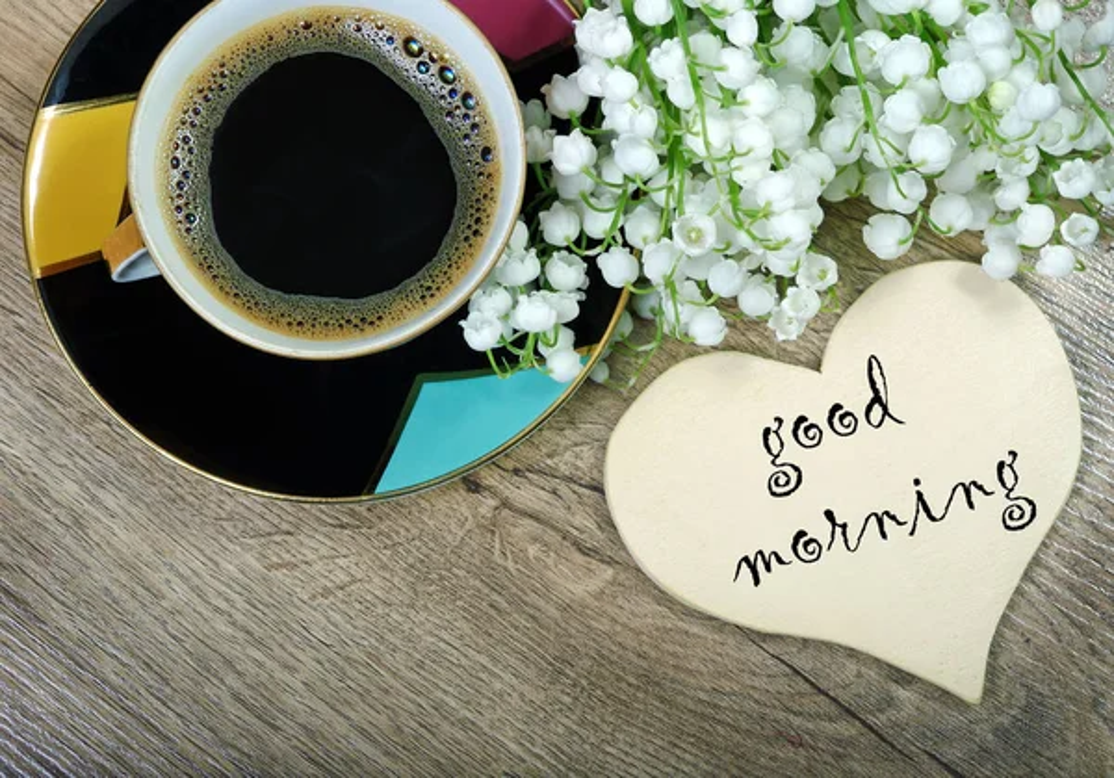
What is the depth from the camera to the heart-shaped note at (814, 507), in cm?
40.3
